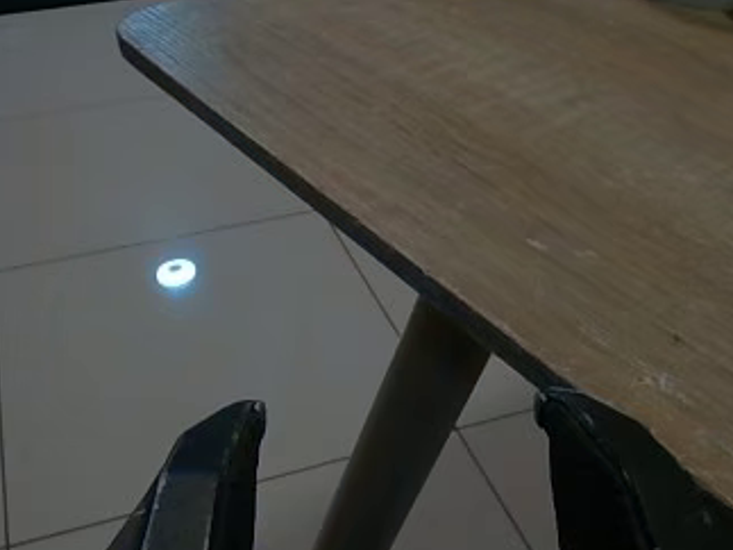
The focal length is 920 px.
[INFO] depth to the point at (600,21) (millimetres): 407
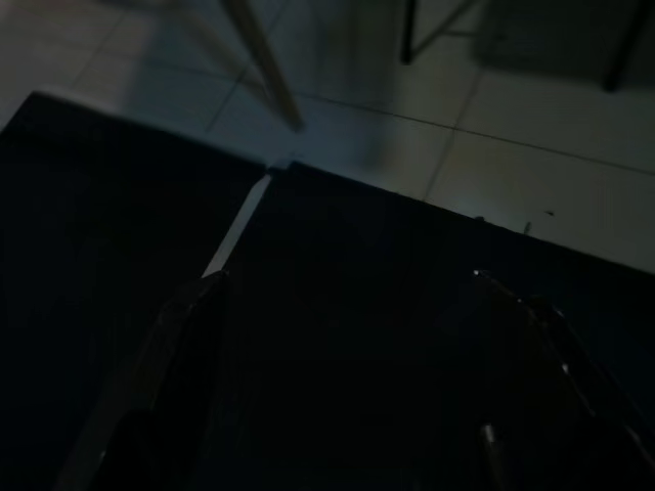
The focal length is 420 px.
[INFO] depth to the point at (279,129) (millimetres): 942
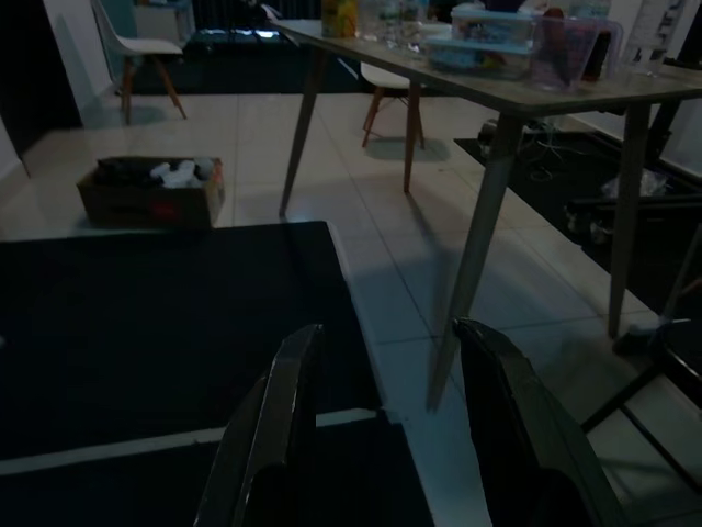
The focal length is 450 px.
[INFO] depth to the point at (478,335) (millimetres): 95
